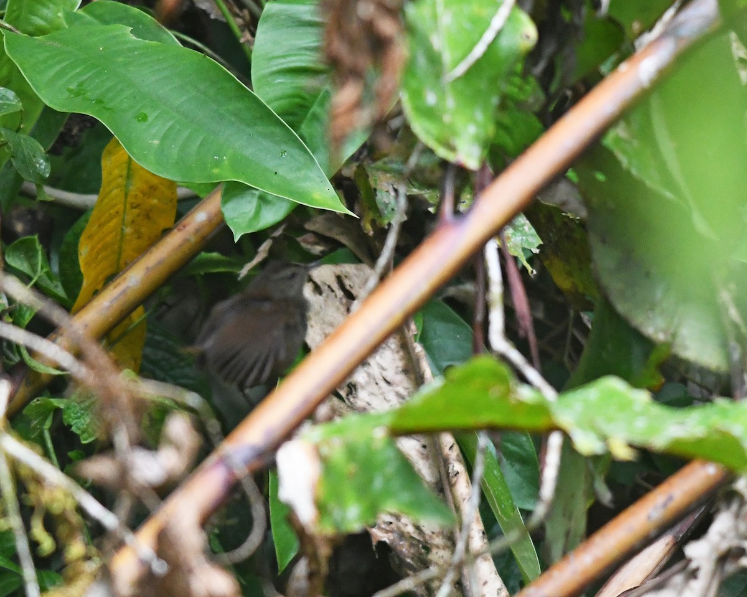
Q1. Let's figure out how wide the large glossy green leaf seen at (172, 109) is.
(a) 9.8 cm (b) 3.9 cm (c) 6.2 cm (d) 15.6 cm
A1. a

Q2. I'd like to know the width of the yellow leaf seen at (124, 236).
(a) 6.9 cm (b) 4.1 cm
A2. a

Q3. What is the maximum extent of the large glossy green leaf seen at (172, 109)?
(a) 86.5 cm (b) 29.9 cm (c) 50.9 cm
A3. b

